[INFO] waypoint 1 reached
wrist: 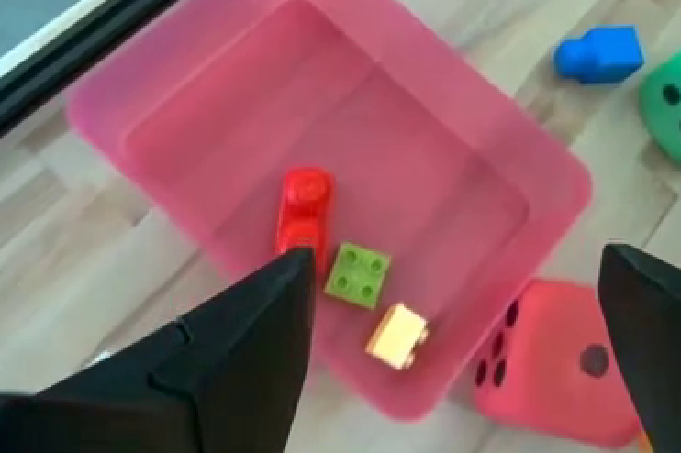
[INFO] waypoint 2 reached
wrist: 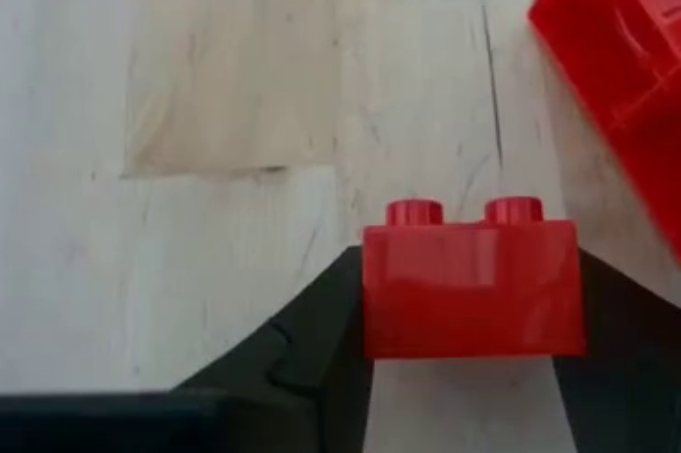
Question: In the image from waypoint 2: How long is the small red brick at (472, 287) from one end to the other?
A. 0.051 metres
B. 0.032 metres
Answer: B.

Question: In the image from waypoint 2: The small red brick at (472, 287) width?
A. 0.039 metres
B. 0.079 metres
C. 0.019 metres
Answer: C.

